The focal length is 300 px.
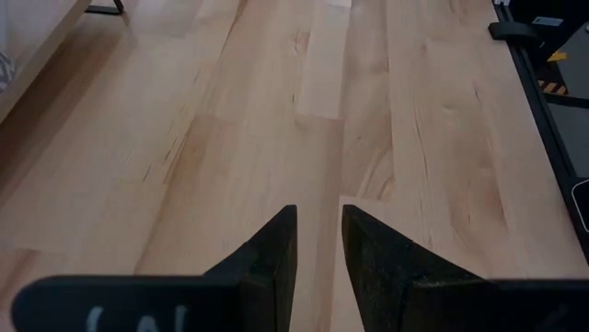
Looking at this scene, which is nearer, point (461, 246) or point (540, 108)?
point (461, 246)

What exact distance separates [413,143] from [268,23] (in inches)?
8.69

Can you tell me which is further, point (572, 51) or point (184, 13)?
point (572, 51)

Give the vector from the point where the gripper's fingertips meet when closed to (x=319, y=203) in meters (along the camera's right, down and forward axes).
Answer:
(0.008, 0.009, 0.130)

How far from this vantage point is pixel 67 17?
0.888 ft

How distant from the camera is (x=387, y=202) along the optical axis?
9.62 inches

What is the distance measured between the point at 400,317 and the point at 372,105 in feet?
0.848

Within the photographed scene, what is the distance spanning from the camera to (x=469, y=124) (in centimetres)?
29.2

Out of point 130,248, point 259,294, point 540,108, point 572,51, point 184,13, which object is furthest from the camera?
point 572,51

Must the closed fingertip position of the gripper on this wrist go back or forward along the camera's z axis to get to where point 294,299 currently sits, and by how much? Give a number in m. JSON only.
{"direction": "forward", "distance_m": 0.094}

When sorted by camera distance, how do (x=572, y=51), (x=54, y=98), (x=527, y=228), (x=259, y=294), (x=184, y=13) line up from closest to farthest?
(x=259, y=294) < (x=527, y=228) < (x=54, y=98) < (x=184, y=13) < (x=572, y=51)

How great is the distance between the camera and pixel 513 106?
1.008 feet

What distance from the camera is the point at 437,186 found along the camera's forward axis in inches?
10.03

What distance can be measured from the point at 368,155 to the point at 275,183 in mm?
88

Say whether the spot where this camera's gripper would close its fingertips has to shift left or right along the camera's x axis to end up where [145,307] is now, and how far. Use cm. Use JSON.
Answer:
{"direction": "left", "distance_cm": 2.8}

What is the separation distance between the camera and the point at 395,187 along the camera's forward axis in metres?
0.252

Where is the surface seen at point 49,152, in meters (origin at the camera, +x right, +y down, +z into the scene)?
(-0.206, -0.014, 0.246)

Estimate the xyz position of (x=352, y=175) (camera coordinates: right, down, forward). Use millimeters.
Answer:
(48, 6, 255)

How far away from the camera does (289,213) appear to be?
0.097 metres

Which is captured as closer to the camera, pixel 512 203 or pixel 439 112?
pixel 512 203

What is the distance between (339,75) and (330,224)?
16.6 centimetres

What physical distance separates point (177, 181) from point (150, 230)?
0.140 feet

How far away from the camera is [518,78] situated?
1.079ft

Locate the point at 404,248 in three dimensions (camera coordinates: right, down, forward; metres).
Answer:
(0.026, 0.019, 0.071)

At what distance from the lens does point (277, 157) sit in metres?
0.259

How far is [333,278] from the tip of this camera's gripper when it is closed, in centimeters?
11.9

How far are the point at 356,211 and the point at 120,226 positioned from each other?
19.4 cm
